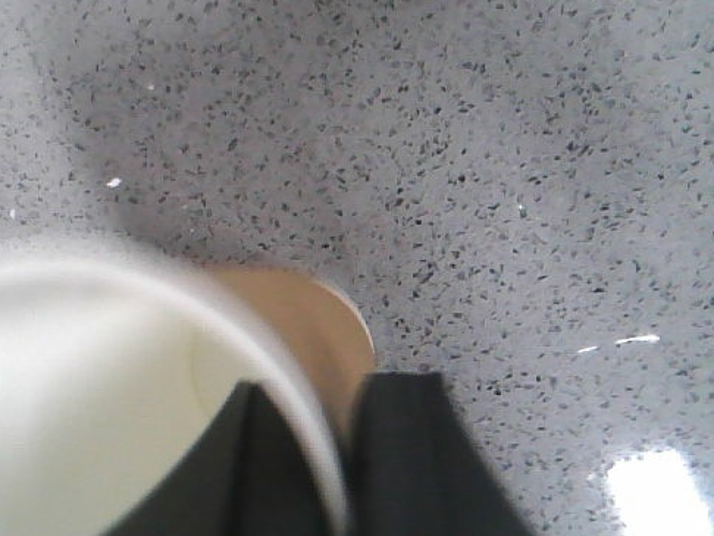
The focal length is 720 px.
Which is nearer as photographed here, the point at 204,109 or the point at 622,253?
the point at 622,253

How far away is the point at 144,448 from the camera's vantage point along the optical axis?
16.3 cm

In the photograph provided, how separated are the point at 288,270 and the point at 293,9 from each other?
85 millimetres

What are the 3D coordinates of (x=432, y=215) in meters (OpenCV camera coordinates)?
(0.024, -0.017, 0.229)

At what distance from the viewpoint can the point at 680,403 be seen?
0.716 ft

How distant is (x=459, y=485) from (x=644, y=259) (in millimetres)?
151

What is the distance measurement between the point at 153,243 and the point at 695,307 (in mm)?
174

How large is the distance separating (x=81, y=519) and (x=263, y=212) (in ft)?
0.389

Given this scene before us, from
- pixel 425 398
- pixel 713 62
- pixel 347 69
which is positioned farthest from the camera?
pixel 347 69

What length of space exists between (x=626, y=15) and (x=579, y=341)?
0.097m

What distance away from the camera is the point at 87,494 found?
151mm

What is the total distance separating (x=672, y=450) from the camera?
0.721 ft

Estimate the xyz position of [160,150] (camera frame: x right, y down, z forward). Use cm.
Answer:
(-6.8, -4.0, 24.7)

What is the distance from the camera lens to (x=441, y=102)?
0.226m

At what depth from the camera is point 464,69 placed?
0.223 metres

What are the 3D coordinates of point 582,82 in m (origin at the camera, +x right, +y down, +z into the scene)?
(0.067, -0.055, 0.216)

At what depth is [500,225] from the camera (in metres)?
0.225

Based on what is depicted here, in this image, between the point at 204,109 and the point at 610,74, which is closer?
the point at 610,74

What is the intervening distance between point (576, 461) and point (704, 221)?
0.081 metres

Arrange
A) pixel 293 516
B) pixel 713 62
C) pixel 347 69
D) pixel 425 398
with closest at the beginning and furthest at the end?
pixel 293 516 → pixel 425 398 → pixel 713 62 → pixel 347 69

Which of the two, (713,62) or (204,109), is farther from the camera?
(204,109)

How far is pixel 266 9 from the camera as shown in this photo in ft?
0.771

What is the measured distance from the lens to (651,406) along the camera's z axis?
0.722 ft
